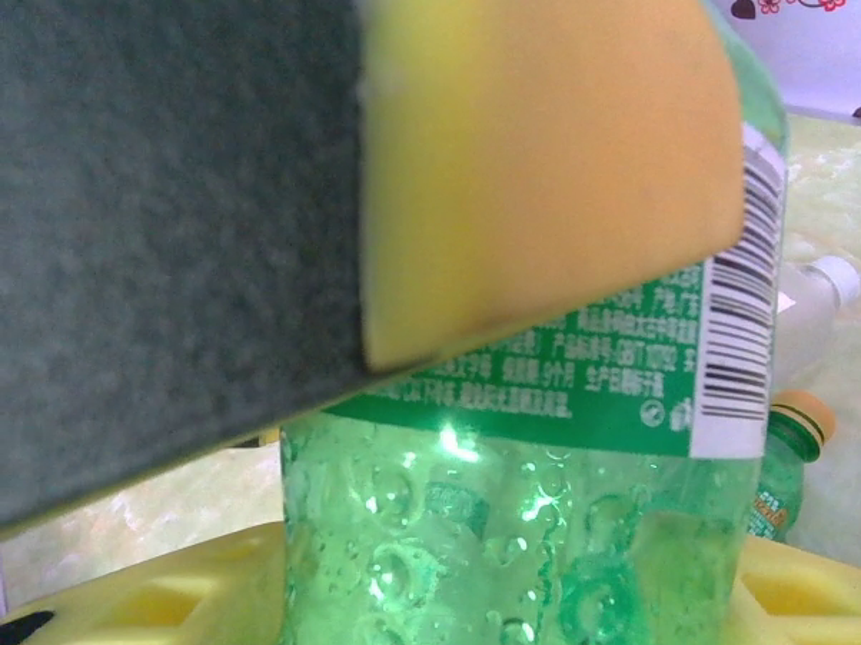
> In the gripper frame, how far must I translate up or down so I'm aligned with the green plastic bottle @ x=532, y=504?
up by 0.032 m
